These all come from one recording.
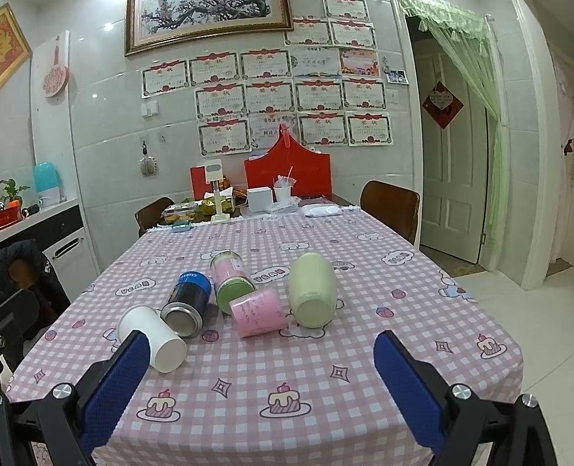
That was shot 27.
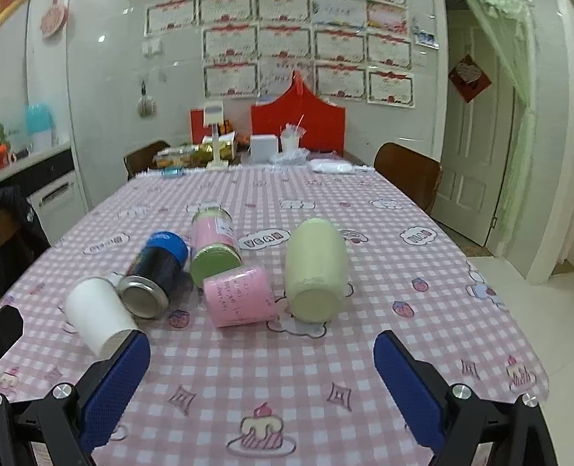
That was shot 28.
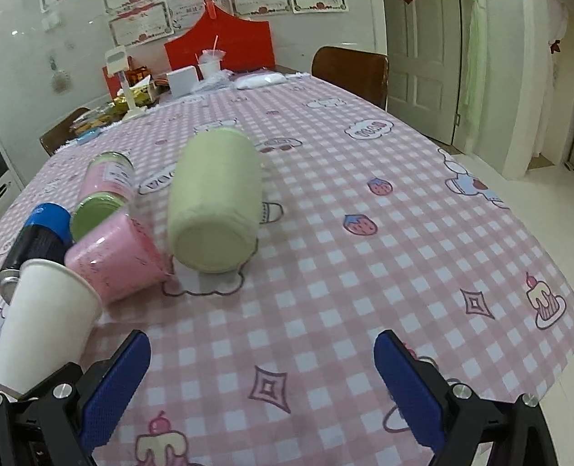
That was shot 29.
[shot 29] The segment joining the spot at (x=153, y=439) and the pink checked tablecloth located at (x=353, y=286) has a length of 0.17 m.
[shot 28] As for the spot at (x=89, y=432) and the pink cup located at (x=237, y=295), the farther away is the pink cup located at (x=237, y=295).
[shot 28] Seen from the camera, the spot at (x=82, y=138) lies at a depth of 1.25 m.
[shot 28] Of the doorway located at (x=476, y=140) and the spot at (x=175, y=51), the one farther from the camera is the doorway located at (x=476, y=140).
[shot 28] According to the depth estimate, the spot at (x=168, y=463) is 0.15 m from the camera.
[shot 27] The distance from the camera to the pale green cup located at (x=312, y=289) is 0.38 m.
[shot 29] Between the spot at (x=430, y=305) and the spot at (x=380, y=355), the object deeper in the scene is the spot at (x=430, y=305).
